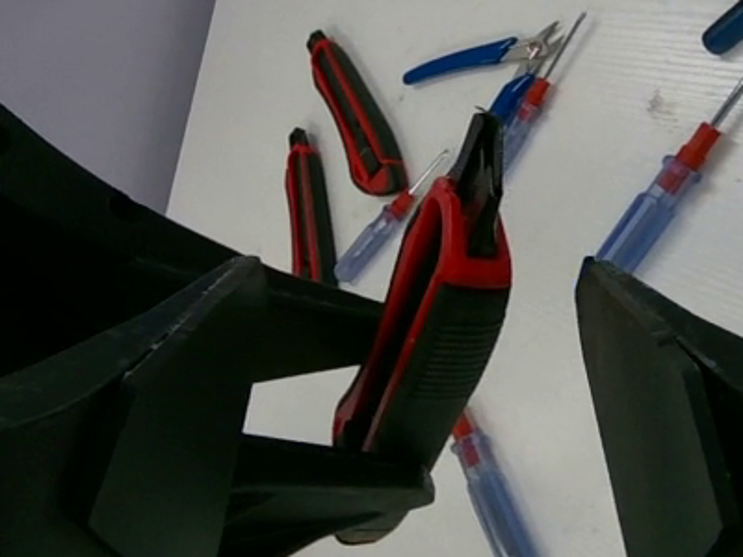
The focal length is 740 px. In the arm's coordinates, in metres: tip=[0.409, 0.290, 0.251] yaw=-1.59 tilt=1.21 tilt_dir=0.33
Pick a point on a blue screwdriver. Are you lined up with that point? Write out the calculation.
Blue screwdriver: at (649, 216)
Where the gripper would land if lowered straight down: (417, 273)
Gap right in the picture ~ -0.059 m (measured in the arm's xy plane; from this camera angle, the point appears right of the landing spot)
Gap up in the picture ~ 0.044 m
Picture right, in the arm's axes = (cos(yaw), sin(yaw)) = (cos(-1.59), sin(-1.59)) = (-0.019, -1.000)
Picture up, in the arm's axes = (-sin(yaw), cos(yaw)) = (1.000, -0.019)
Move = gap right * picture right + gap up * picture up = -0.059 * (-0.019, -1.000) + 0.044 * (1.000, -0.019) = (0.045, 0.058) m
Target = tip + move = (0.409, 0.290) + (0.045, 0.058) = (0.454, 0.348) m
Distance to move = sqrt(0.045**2 + 0.058**2) = 0.073 m
Lined up (within 0.02 m)? 0.073 >= 0.02, so no
